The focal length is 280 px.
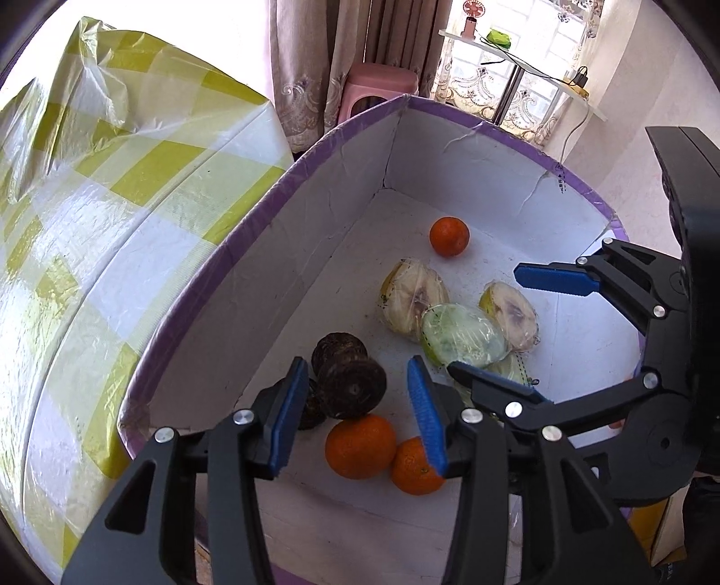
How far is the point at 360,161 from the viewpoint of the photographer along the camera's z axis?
0.647 feet

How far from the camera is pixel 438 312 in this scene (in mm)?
183

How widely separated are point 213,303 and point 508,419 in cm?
12.5

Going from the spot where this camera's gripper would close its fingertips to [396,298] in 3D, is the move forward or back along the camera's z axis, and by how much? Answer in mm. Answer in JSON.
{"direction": "forward", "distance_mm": 60}

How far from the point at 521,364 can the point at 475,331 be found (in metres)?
0.048

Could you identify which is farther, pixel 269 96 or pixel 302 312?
pixel 269 96

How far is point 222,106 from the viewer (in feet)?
0.494

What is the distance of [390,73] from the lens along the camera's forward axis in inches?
32.76

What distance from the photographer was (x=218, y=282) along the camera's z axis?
0.102m

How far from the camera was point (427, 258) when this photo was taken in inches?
10.02

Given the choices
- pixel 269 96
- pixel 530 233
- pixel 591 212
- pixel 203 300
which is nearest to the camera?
pixel 203 300

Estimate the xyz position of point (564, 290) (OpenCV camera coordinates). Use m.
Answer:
(0.125, -0.003, 0.135)

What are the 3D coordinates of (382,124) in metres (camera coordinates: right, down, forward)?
(0.019, -0.137, 0.191)

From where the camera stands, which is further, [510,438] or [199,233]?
[199,233]

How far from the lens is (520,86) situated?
105.7 centimetres

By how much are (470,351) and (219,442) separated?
0.472 feet

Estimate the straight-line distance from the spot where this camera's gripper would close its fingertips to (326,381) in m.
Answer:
0.025

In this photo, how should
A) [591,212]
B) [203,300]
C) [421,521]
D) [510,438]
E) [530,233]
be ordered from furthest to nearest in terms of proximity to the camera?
[530,233] > [591,212] > [421,521] > [203,300] > [510,438]

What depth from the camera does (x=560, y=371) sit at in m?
0.209

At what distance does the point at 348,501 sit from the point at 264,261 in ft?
0.533

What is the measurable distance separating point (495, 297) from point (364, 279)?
0.110 metres

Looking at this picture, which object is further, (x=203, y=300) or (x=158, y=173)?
(x=158, y=173)

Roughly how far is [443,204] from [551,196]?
119 mm

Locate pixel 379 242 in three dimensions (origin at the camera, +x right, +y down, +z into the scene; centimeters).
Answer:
(1.9, -4.9, 25.6)

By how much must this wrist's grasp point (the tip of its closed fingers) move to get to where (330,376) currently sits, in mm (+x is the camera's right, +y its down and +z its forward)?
(-15, 9, 14)

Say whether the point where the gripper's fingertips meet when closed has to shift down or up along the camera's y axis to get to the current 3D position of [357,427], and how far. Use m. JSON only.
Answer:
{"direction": "down", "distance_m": 0.042}

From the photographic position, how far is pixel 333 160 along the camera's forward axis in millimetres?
159
